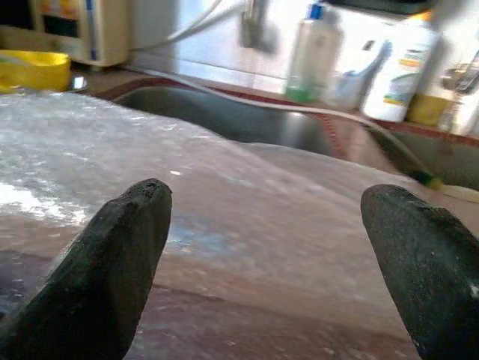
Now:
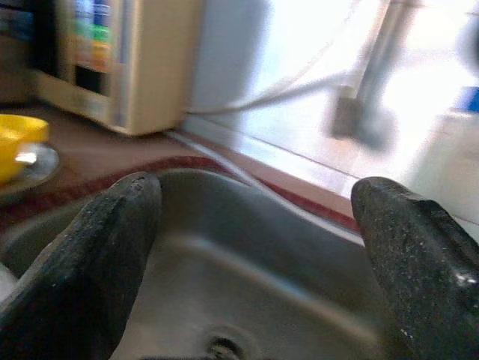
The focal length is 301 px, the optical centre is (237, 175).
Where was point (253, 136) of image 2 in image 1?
[186, 59]
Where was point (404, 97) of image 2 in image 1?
[279, 16]
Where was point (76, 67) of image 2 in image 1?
[44, 17]
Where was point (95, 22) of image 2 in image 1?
out of view
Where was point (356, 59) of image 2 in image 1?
out of view
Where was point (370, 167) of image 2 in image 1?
[267, 66]
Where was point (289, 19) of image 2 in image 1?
out of view
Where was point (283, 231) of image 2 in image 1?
[224, 114]
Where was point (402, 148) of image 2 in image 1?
[283, 49]
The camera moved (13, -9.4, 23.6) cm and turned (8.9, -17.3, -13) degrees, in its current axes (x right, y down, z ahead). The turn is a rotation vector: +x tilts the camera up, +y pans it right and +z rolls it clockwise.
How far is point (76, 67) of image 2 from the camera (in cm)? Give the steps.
In image 1: (44, 17)
Lens distortion: small
Without the rotation = (44, 17) rotated by (-8.9, 17.3, 13) degrees = (189, 63)
Disparity in x = 189 - 76 = 113 px
Pixels from centre = 189 - 237 = -48 px
Depth = (focal length · move right - pixels from centre · move ahead) / disparity = (301 · 13 - (-48) · 23.6) / 113 = (3913 - (-1132.8)) / 113 = 5045.8 / 113 = 44.7 cm
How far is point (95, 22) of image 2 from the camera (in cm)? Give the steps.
In image 1: out of view, so can't triangulate
Estimated depth ≈ 40.8 cm
